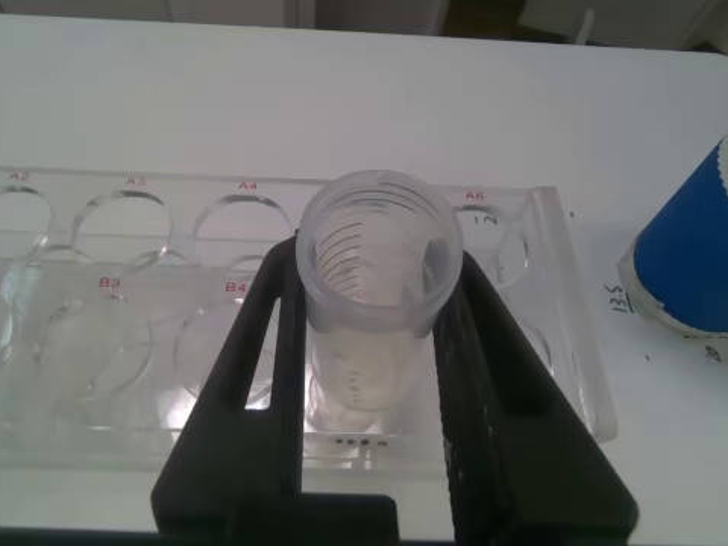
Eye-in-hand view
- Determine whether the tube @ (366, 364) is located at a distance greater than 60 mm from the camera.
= yes
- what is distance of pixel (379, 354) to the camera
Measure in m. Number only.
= 0.116
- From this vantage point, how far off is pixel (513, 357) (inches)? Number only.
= 3.6
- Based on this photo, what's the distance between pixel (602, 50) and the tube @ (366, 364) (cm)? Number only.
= 29.2
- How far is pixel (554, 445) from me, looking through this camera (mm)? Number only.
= 75
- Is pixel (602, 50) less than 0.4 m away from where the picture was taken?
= yes
